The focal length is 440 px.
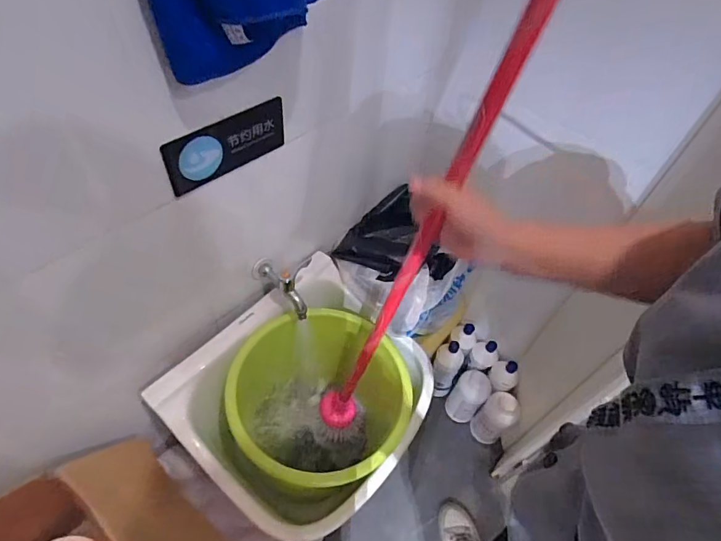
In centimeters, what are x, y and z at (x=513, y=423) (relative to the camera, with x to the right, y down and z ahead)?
(40.3, 40.0, 115.1)

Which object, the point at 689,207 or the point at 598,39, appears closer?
the point at 598,39

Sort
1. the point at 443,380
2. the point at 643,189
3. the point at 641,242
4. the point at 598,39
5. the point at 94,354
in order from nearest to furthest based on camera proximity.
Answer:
the point at 641,242 → the point at 598,39 → the point at 94,354 → the point at 643,189 → the point at 443,380

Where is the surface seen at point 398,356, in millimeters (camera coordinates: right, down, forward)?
(71, 159, 817)

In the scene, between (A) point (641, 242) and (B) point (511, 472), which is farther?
(B) point (511, 472)

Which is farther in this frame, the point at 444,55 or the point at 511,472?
the point at 511,472

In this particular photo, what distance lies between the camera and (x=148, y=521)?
68.1 centimetres

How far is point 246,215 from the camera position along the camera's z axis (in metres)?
0.760

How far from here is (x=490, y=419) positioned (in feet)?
3.868

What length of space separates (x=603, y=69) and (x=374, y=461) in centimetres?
64.7

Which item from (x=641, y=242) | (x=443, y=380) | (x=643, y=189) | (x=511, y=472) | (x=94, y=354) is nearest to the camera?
(x=641, y=242)

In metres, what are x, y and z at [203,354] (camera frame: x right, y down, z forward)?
(-0.270, 0.144, 0.765)

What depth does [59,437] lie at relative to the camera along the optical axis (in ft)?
2.276

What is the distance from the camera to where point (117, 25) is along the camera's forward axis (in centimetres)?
42.5

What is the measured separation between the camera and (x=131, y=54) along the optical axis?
1.484 feet

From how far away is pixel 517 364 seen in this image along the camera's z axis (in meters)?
1.159

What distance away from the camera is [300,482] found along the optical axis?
66.2cm

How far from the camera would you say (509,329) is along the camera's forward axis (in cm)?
119.9

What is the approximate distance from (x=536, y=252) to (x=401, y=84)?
1.648 ft

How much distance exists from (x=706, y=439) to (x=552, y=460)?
0.865 feet

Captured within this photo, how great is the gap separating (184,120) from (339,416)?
2.099 ft

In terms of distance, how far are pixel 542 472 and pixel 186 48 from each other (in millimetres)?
581

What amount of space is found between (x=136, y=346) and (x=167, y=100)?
1.327ft
